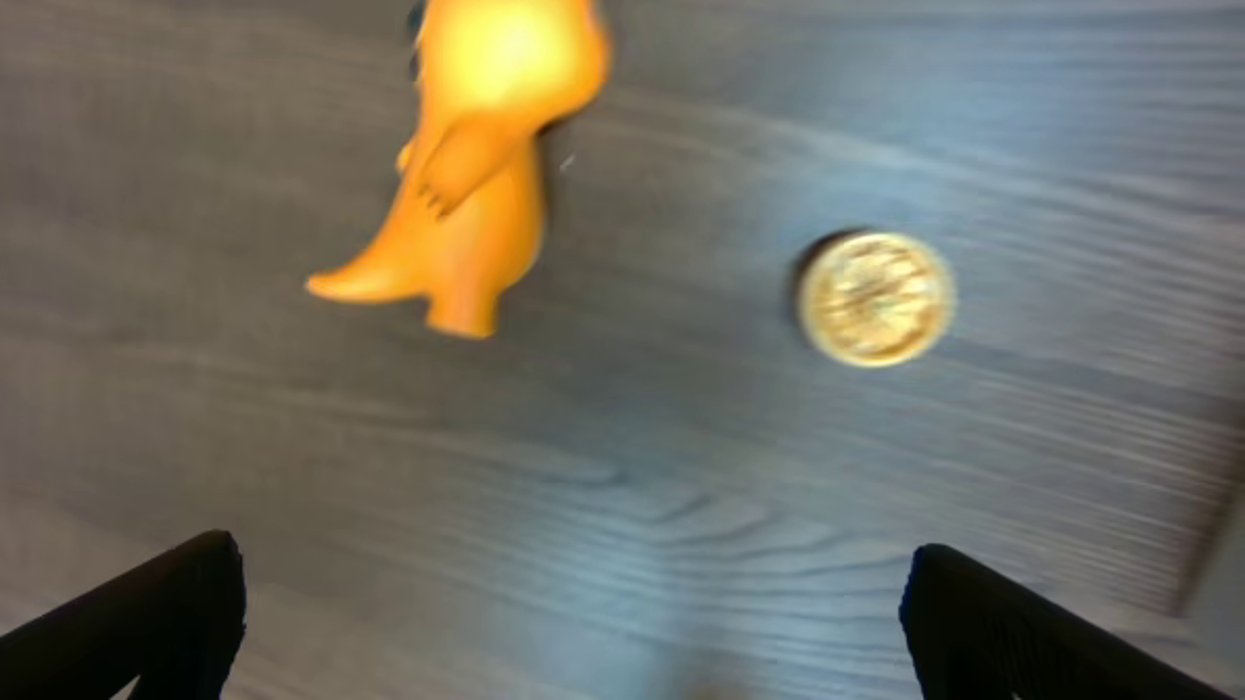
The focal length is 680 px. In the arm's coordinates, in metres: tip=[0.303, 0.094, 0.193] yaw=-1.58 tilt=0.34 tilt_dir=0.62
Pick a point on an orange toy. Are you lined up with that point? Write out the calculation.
Orange toy: pixel (514, 42)
Spot straight below the gripper: (673, 323)
Offset right in the picture ≈ -0.052 m
Offset up in the picture ≈ 0.104 m
Picture right, in the arm's axes = (cos(yaw), sin(yaw)) = (cos(-1.58), sin(-1.58)) = (-0.009, -1.000)
Picture up, in the arm's axes = (-sin(yaw), cos(yaw)) = (1.000, -0.009)
Move = offset right × picture right + offset up × picture up = -0.052 × (-0.009, -1.000) + 0.104 × (1.000, -0.009) = (0.104, 0.051) m
New position = tip + move = (0.303, 0.094) + (0.104, 0.051) = (0.407, 0.145) m
Distance to move = √(0.104² + 0.051²) = 0.116 m
Lined up (within 0.02 m)? 0.116 ≥ 0.02, so no
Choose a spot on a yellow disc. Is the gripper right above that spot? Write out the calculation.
Yellow disc: pixel (876, 285)
Spot straight below the gripper: (673, 323)
Offset right in the picture ≈ 0.075 m
Offset up in the picture ≈ 0.023 m
Picture right, in the arm's axes = (cos(yaw), sin(yaw)) = (cos(-1.58), sin(-1.58)) = (-0.009, -1.000)
Picture up, in the arm's axes = (-sin(yaw), cos(yaw)) = (1.000, -0.009)
Move = offset right × picture right + offset up × picture up = 0.075 × (-0.009, -1.000) + 0.023 × (1.000, -0.009) = (0.022, -0.075) m
New position = tip + move = (0.303, 0.094) + (0.022, -0.075) = (0.325, 0.019) m
Distance to move = √(0.022² + (-0.075)²) = 0.078 m
Lined up (within 0.02 m)? 0.078 ≥ 0.02, so no
